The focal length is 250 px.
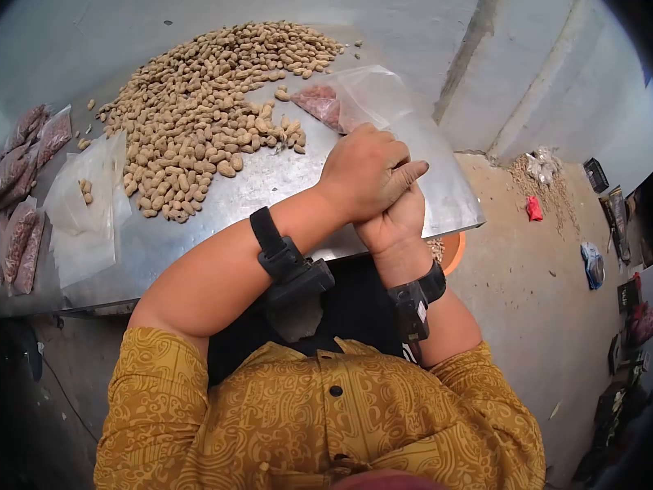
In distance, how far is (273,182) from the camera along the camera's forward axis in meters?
0.372

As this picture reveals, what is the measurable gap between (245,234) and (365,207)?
0.116 meters

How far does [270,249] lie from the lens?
0.719ft

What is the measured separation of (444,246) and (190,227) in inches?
45.49

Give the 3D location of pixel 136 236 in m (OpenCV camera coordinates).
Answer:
(-0.307, -0.014, 0.321)

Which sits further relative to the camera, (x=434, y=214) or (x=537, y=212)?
(x=537, y=212)

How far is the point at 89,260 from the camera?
276 millimetres

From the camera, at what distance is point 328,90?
1.401ft

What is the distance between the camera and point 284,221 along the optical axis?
0.224 metres

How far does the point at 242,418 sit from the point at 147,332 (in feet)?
0.355

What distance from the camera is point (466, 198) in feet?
1.333

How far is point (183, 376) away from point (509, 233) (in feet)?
6.386

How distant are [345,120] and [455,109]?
120.1cm

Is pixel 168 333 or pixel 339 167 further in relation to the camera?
pixel 339 167

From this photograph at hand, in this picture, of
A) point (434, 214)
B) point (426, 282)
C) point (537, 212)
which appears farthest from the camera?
point (537, 212)

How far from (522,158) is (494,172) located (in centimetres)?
60.4

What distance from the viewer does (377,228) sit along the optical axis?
260 mm

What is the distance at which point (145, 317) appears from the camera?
0.172 meters

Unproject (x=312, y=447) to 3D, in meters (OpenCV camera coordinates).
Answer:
(-0.007, 0.157, 0.147)

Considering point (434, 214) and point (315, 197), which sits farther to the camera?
point (434, 214)

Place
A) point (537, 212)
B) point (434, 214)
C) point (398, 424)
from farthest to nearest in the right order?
1. point (537, 212)
2. point (434, 214)
3. point (398, 424)

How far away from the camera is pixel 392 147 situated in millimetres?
230

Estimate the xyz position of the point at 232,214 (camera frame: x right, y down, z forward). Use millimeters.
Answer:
(-138, -46, 348)
